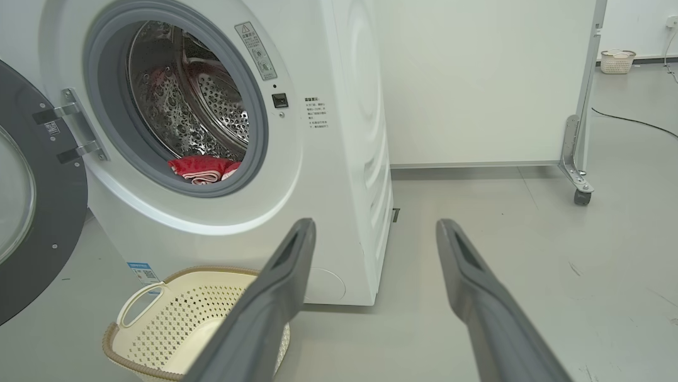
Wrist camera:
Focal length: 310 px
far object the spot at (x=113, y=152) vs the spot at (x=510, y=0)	The spot at (x=510, y=0)
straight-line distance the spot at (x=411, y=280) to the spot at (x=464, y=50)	67.9 cm
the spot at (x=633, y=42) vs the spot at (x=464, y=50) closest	The spot at (x=464, y=50)
